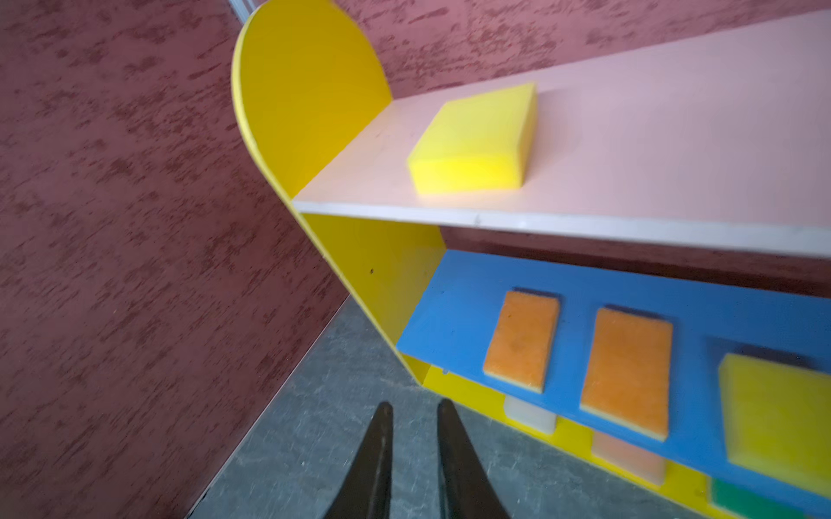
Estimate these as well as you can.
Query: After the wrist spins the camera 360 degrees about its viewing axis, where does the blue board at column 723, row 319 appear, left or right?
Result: Right
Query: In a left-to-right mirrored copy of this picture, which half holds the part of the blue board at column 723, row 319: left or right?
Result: Left
